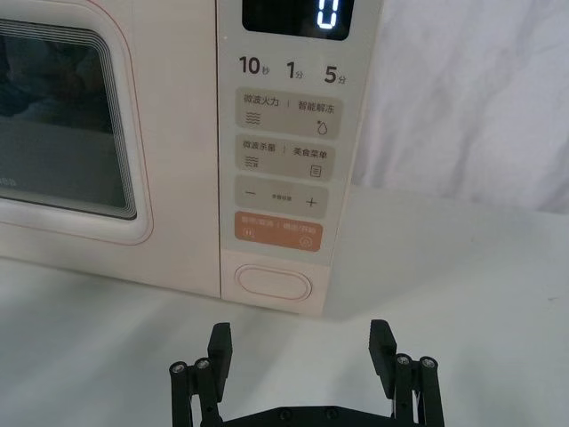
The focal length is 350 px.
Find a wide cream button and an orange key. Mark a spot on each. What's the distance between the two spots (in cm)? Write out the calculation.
Wide cream button: pixel (274, 283), depth: about 26.1 cm
Orange key: pixel (280, 231), depth: about 23.5 cm
Offset across the image: about 4.0 cm
Depth offset = 26.1 - 23.5 = 2.6 cm
Straight-line distance = sqrt(offset across the image^2 + depth offset^2) = sqrt(4.0^2 + 2.6^2) = 4.8 cm
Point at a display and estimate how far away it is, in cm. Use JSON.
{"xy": [298, 16], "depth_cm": 16.7}
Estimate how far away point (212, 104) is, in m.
0.198
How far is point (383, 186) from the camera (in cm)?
58.3
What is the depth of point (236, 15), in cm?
17.2
